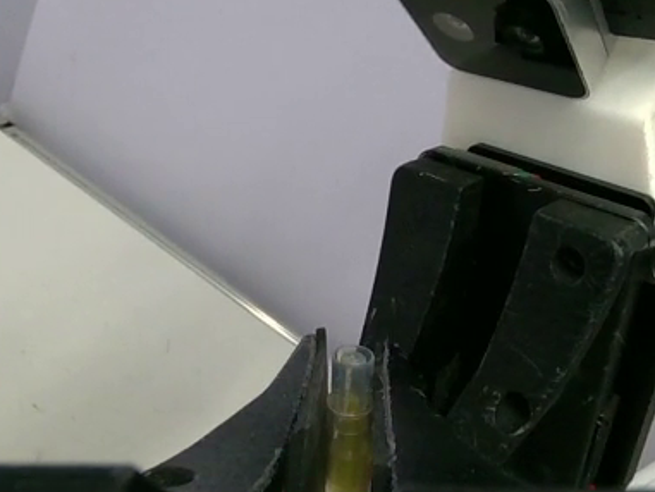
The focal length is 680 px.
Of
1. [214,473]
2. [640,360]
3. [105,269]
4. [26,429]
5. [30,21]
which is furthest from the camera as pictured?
[30,21]

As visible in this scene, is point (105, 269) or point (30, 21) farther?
point (30, 21)

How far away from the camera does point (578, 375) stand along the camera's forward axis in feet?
0.480

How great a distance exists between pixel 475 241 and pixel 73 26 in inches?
30.63

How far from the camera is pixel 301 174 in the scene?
0.783 metres

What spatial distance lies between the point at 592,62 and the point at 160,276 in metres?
0.691

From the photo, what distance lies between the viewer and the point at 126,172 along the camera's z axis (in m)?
0.867

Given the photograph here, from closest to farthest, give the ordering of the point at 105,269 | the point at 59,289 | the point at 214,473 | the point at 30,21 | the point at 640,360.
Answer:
the point at 214,473 → the point at 640,360 → the point at 59,289 → the point at 105,269 → the point at 30,21

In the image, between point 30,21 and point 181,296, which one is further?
point 30,21

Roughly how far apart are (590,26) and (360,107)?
0.607 metres

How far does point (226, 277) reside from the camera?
0.874m

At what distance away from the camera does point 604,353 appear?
143 mm

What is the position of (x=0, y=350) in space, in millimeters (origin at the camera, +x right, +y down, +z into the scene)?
(-285, 92, 608)

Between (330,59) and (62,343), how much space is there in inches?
15.32

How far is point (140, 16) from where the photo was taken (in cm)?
78.0

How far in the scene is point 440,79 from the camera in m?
0.688

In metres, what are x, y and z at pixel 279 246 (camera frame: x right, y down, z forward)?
(-0.057, 0.002, 0.831)

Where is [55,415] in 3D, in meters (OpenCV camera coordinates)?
(-0.230, 0.145, 0.585)

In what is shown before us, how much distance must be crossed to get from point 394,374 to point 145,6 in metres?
0.746

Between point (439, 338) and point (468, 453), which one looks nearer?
point (468, 453)

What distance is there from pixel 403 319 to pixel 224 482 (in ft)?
0.302

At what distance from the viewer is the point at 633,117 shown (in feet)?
0.456

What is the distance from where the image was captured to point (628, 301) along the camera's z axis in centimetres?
14.0
